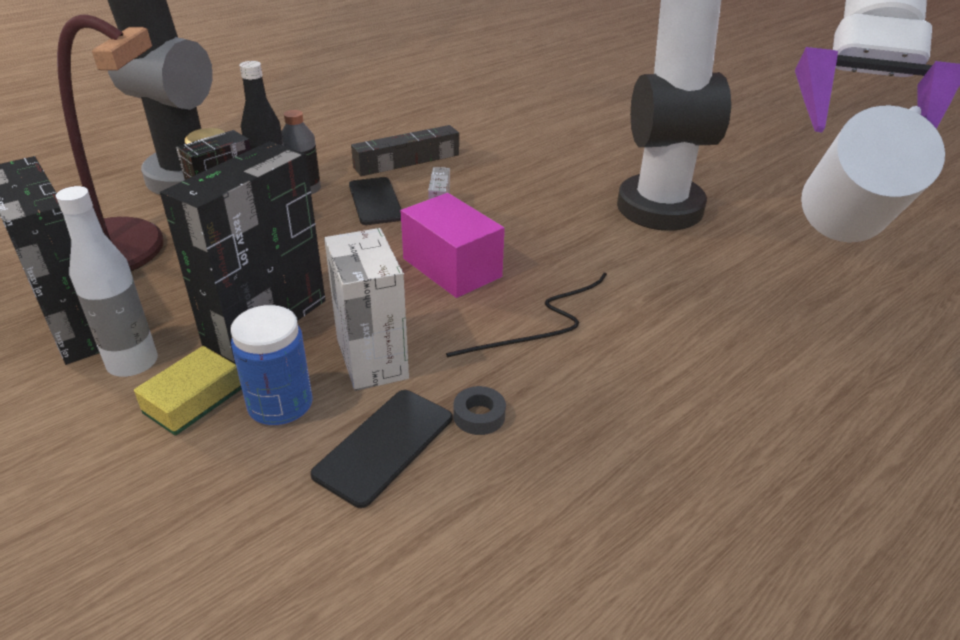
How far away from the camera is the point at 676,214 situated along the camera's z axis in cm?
116.1

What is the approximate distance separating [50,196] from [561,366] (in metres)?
0.620

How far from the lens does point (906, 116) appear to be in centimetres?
62.9

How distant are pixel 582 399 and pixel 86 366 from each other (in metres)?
0.605

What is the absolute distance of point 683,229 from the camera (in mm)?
1187

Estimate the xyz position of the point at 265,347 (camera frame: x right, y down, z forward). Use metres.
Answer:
(-0.221, 0.028, 0.756)

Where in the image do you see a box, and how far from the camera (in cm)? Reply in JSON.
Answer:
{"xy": [368, 307], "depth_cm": 80.9}

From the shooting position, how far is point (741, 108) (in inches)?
62.88

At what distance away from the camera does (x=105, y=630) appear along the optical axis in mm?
634

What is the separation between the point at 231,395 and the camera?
0.861 m

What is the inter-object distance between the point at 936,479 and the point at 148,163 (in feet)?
4.052

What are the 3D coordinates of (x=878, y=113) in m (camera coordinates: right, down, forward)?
(0.343, -0.178, 0.633)

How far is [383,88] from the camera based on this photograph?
164.9 cm

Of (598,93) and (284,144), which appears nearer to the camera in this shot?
(284,144)

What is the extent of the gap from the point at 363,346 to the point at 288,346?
0.094 m

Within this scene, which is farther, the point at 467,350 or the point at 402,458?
the point at 467,350

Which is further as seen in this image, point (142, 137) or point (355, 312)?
point (142, 137)

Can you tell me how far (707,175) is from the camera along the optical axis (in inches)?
52.77
